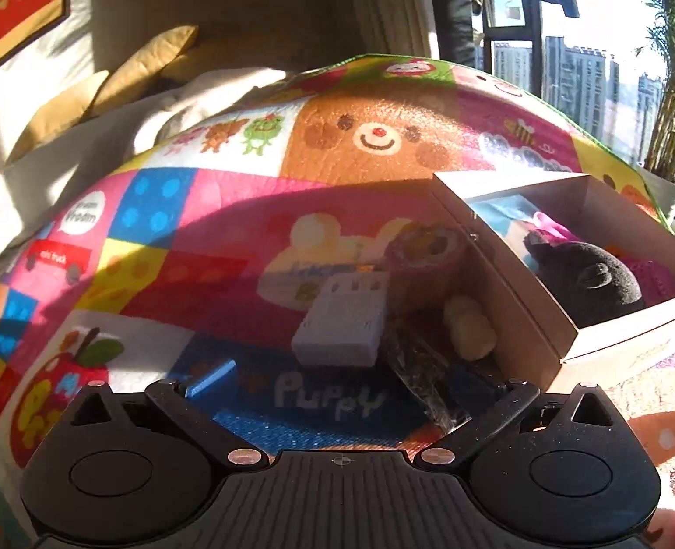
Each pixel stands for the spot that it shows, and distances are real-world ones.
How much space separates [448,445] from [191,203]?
34.0 cm

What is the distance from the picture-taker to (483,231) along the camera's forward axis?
0.603ft

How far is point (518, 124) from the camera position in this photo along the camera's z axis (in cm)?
36.0

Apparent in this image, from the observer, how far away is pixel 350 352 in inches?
6.66

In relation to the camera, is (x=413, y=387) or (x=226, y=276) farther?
(x=226, y=276)

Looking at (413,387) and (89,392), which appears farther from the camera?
(413,387)

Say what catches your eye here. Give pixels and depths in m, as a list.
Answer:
- white adapter [342,328]: 0.177 m
- play mat [200,221]: 0.322 m
- cardboard box [506,274]: 0.162 m
- round roll [427,252]: 0.205 m
- crinkly packet [421,379]: 0.177 m
- dark plush toy [589,278]: 0.134 m

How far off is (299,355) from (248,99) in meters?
0.662

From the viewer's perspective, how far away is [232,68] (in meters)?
0.730

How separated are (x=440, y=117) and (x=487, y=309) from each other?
0.890 feet

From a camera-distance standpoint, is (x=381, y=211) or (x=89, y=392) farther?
(x=381, y=211)

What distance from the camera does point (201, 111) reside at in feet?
2.030

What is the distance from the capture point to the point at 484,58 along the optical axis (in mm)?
2469

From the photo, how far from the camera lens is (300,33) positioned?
809mm

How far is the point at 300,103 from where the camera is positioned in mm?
377

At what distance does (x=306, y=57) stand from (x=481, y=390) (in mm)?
988

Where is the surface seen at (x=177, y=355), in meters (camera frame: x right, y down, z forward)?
(-0.112, 0.056, 0.205)

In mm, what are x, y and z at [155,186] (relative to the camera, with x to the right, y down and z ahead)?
(-212, -104, 331)
